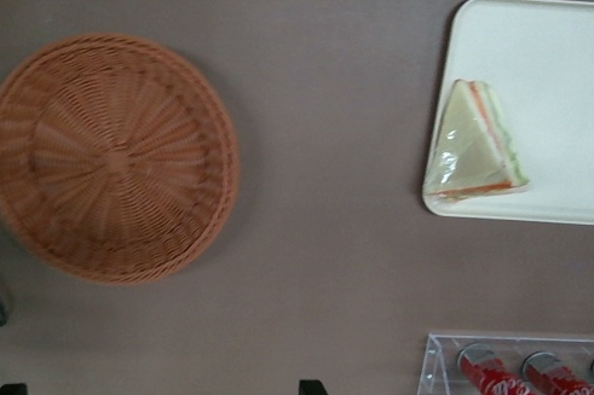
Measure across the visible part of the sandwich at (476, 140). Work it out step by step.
True size ≈ 14.2 cm
Edge pixels: (476, 81), (476, 196)
Size in pixels = 196 − 81 = 115 px
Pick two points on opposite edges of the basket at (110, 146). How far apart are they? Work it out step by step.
True size ≈ 28.6 cm
Edge pixels: (111, 35), (111, 283)
Size in pixels = 283 − 35 = 248 px
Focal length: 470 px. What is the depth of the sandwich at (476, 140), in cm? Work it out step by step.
Depth = focal length × true size ÷ size in pixels = 470 × 14.2 ÷ 115 = 58.0 cm
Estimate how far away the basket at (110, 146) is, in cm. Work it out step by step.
Depth = focal length × true size ÷ size in pixels = 470 × 28.6 ÷ 248 = 54.2 cm
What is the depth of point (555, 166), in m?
0.593
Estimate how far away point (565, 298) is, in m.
0.641
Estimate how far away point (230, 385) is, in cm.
67.3
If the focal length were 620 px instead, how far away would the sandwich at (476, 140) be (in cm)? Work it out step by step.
Depth = focal length × true size ÷ size in pixels = 620 × 14.2 ÷ 115 = 76.6 cm
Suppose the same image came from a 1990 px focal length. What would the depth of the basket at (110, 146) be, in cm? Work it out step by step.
Depth = focal length × true size ÷ size in pixels = 1990 × 28.6 ÷ 248 = 229.5 cm
